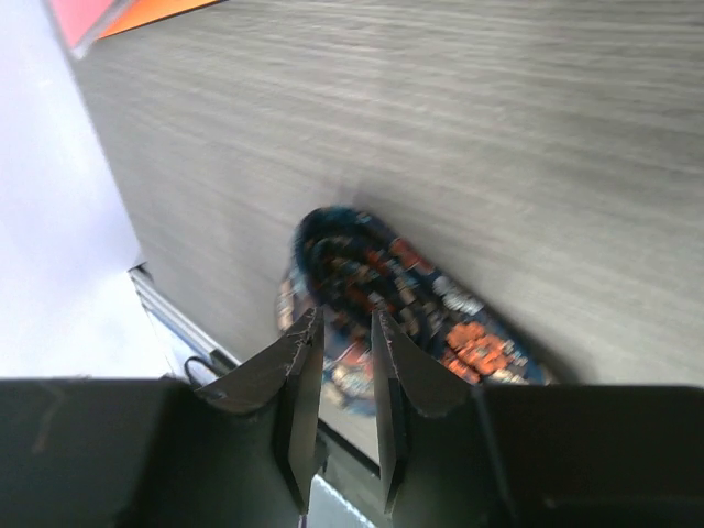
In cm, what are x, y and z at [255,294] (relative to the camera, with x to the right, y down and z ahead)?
(-8.9, 2.8, 39.3)

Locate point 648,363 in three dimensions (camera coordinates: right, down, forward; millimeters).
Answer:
(120, 41, 173)

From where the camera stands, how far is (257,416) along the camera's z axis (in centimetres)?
5.1

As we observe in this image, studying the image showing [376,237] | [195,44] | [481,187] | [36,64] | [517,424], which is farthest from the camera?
[36,64]

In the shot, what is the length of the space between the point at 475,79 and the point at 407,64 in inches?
1.24

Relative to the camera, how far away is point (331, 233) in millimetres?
234

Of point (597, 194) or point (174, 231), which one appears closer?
point (597, 194)

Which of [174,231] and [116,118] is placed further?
[174,231]

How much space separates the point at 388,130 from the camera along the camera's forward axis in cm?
20.2

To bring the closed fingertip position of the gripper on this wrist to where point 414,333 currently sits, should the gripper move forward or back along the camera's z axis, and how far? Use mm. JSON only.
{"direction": "forward", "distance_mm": 66}

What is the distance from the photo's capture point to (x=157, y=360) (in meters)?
0.77

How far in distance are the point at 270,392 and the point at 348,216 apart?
16.8cm

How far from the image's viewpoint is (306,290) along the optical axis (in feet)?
0.68

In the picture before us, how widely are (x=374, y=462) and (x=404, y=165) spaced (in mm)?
313

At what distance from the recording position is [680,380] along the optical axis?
0.550 feet

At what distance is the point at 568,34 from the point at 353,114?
102mm

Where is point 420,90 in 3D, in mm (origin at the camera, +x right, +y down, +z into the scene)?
(28, -73, 180)

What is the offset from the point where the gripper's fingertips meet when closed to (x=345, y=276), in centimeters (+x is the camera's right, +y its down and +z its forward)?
(-0.1, -1.1, 8.3)

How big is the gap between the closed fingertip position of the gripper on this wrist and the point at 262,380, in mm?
69

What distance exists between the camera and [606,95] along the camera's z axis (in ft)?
0.45

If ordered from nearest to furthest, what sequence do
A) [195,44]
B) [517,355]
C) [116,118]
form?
[517,355] < [195,44] < [116,118]

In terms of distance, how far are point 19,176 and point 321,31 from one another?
1.515ft

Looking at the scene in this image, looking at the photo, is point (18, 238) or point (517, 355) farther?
point (18, 238)

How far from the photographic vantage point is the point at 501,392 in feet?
0.11

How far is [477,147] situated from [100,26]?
27.0 cm

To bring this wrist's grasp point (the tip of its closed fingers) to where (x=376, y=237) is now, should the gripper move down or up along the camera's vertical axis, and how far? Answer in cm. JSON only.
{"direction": "up", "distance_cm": 3.2}

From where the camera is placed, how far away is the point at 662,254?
0.15 m
